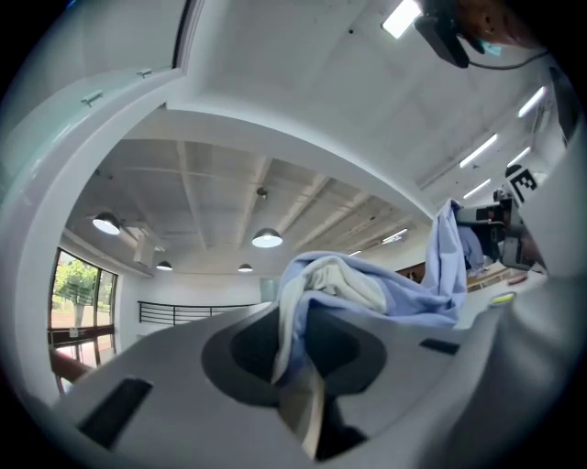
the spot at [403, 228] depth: 515 cm
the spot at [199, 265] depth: 483 cm
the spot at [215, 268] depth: 510 cm
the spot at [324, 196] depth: 384 cm
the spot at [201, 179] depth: 254 cm
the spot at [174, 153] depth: 176 cm
